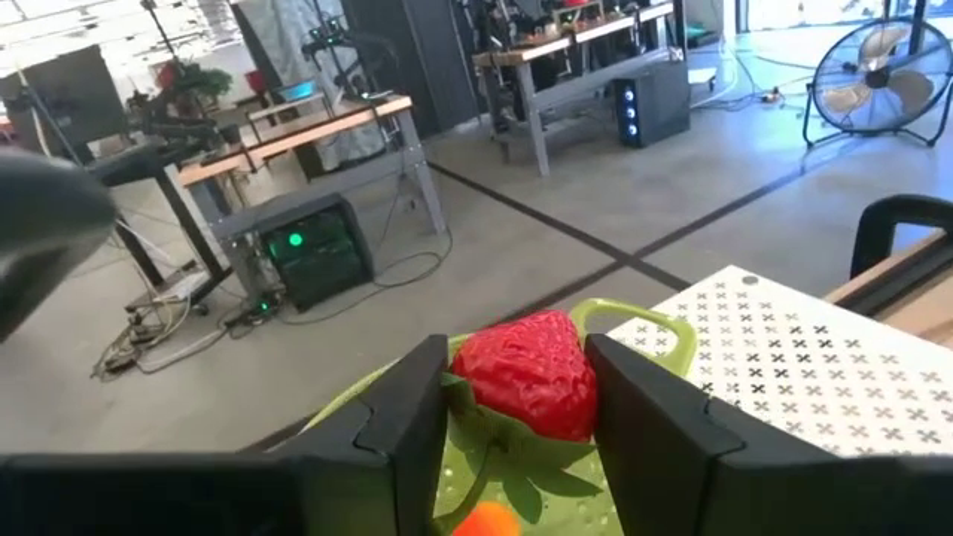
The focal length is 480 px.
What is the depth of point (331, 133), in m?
2.599
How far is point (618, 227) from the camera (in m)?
2.633
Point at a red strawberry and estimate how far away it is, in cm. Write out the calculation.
Location: (521, 362)
Edges: (508, 323), (543, 436)
Apparent size = √((543 − 508)² + (436 − 323)²) = 118 px
True size ≈ 2.3 cm
Depth = focal length × true size / apparent size = 480 × 2.3 / 118 = 9.4 cm
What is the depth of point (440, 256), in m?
2.928
